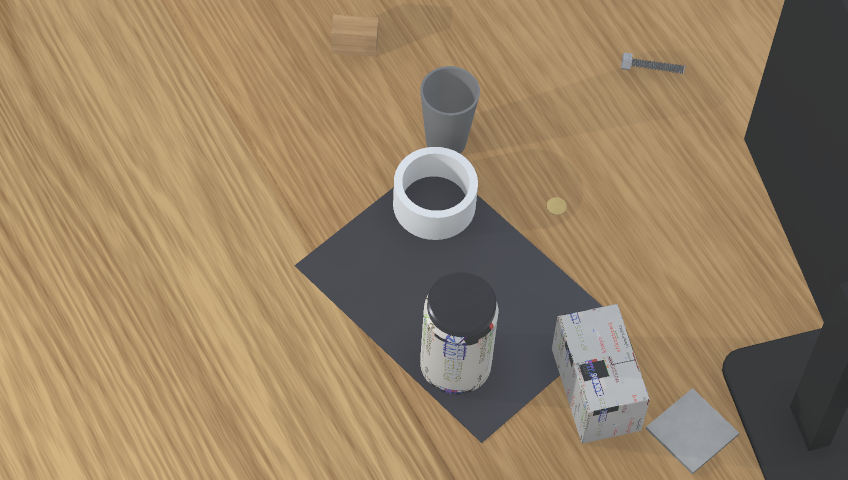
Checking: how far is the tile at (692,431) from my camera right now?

approx. 2.31 m

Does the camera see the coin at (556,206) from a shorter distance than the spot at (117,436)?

yes

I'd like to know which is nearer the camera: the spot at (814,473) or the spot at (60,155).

the spot at (814,473)

